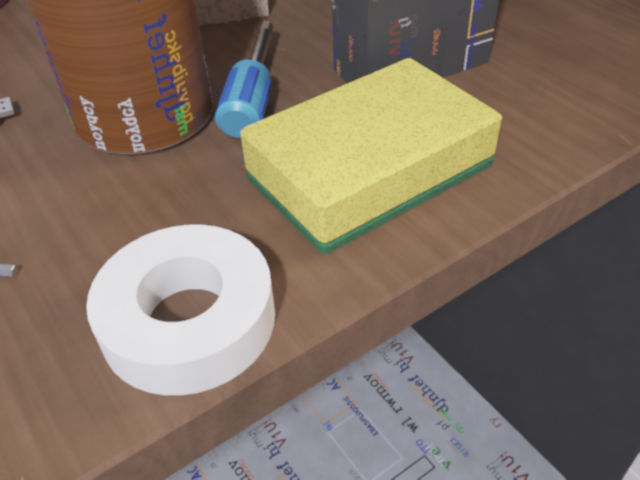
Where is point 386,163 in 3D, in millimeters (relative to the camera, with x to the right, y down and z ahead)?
(28, -32, 276)

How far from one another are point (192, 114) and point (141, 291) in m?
0.116

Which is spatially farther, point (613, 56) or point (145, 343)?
point (613, 56)

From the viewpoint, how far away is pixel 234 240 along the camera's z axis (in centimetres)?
26.2

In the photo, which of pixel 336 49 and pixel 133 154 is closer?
pixel 133 154

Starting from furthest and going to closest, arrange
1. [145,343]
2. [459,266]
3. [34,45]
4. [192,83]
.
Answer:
1. [34,45]
2. [192,83]
3. [459,266]
4. [145,343]

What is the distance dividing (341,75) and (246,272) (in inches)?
6.67

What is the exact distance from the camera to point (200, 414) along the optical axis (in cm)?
23.2

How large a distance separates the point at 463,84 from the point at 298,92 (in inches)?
3.62

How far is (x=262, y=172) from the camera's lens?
296 mm

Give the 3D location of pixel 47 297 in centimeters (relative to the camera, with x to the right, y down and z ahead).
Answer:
(-11.1, 2.3, 27.0)

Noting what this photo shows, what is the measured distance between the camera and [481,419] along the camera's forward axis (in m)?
1.094

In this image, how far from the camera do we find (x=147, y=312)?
0.258 m

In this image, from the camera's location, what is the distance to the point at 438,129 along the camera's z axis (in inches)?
11.45

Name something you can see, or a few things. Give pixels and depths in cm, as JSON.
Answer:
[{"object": "screwdriver", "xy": [246, 89], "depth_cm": 33.0}]

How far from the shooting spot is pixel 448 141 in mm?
286

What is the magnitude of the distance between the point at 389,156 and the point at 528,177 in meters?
0.076

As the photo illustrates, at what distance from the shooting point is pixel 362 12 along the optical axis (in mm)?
327
